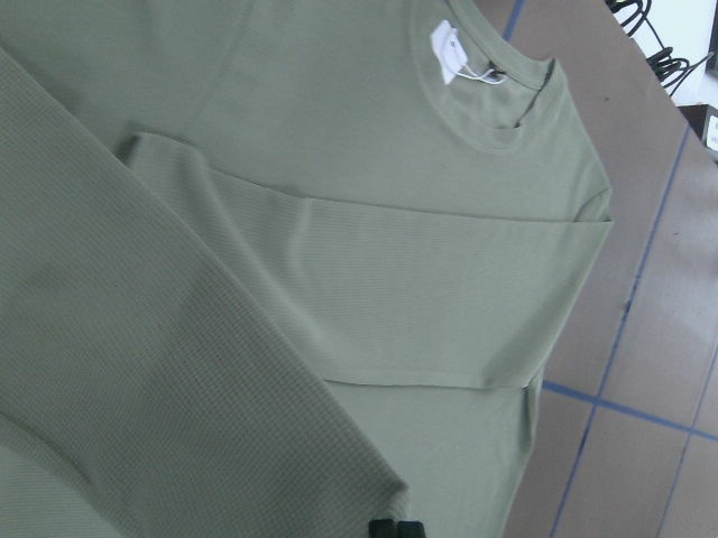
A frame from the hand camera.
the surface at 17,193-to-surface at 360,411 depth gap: 20.9cm
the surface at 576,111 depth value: 55.5cm
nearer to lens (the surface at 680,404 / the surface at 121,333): The surface at 121,333
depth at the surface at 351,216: 39.5cm
